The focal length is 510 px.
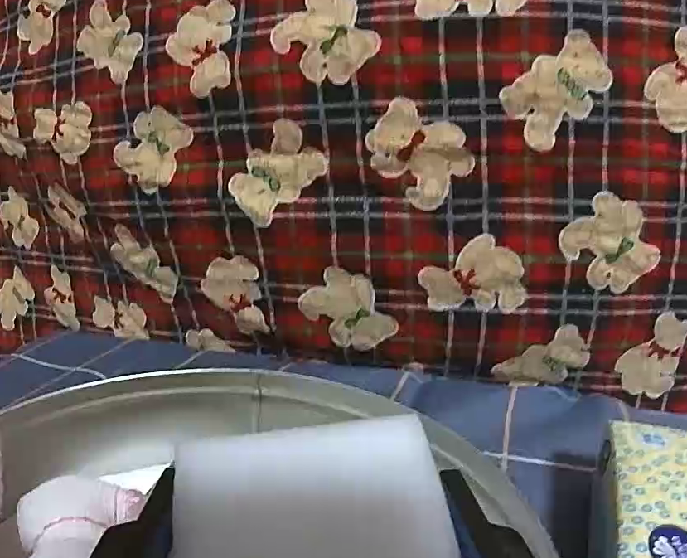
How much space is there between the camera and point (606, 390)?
36.0 centimetres

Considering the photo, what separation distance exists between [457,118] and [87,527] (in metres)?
0.31

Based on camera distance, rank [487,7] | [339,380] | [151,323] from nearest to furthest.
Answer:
[487,7]
[339,380]
[151,323]

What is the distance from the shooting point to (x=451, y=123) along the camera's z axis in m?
0.32

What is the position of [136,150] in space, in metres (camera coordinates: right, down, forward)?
(-0.168, -0.110, 0.388)

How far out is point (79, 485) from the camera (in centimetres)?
18.0

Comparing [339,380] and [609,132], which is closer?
[609,132]

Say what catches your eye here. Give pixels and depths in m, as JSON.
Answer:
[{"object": "white sponge block", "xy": [315, 541], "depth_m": 0.089}, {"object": "blue checked cover", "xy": [534, 433], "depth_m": 0.314}]

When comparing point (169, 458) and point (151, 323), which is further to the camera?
point (151, 323)

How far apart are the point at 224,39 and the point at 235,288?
199mm

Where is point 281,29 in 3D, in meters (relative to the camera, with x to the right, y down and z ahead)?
(-0.040, -0.178, 0.328)

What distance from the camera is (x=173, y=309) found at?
454 millimetres

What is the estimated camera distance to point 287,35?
328mm

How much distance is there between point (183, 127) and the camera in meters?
0.37

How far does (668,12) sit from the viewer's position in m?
0.26

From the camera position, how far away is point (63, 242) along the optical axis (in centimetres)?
47.4

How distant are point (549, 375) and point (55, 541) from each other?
346 millimetres

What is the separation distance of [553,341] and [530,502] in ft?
0.46
